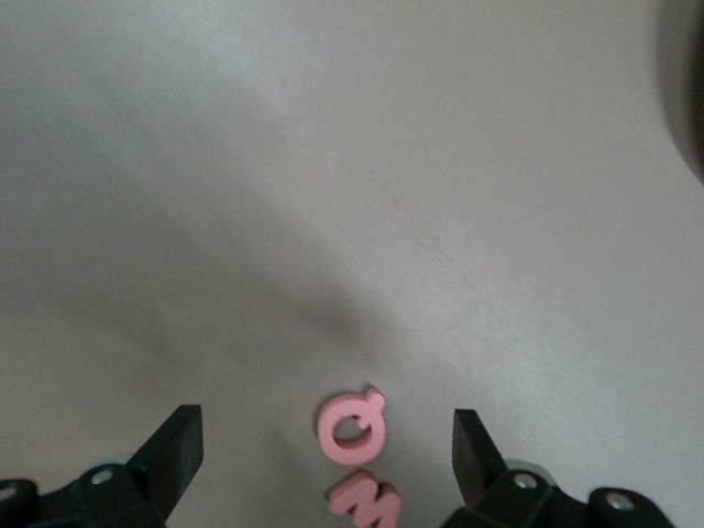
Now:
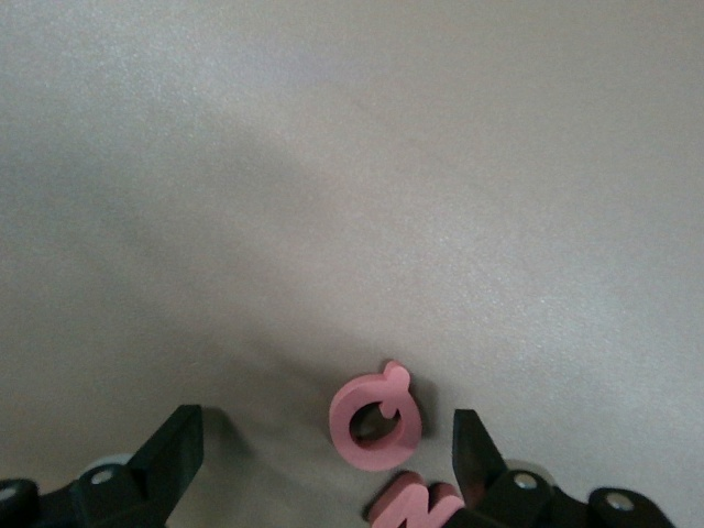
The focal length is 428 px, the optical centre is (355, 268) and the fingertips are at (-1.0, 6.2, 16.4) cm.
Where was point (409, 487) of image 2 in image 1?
[364, 481]
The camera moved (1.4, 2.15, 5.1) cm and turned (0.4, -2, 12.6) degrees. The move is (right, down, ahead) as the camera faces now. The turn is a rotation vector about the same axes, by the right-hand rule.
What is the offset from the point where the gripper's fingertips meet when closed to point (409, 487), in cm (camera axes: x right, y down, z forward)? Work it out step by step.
Same point in image 1: (364, 481)
Lens distortion: small
Corrected for the turn = (364, 481) rotated by (-0.4, 2, -12.6) degrees = (426, 477)
Parallax in x = 426 − 409 = 17 px
Pixels from centre = 426 − 355 = 71 px
Depth = (focal length × move right − pixels from centre × move ahead) ÷ parallax = (428 × 1.4 − 71 × 5.1) ÷ 17 = (599.2 − 362.1) ÷ 17 = 237.1 ÷ 17 = 13.9 cm
Right of the camera = (x − centre x) × depth ÷ focal length = (409 − 355) × 13.9 ÷ 428 = 1.8 cm
Down from the camera = (y − centre y) × depth ÷ focal length = (487 − 268) × 13.9 ÷ 428 = 7.1 cm
Offset = (right, down, depth) − fingertips = (1.8, 7.1, 13.9) − (-1.0, 6.2, 16.4) = (2.8, 0.9, -2.5) cm
Is that point where the fingertips would close? maybe
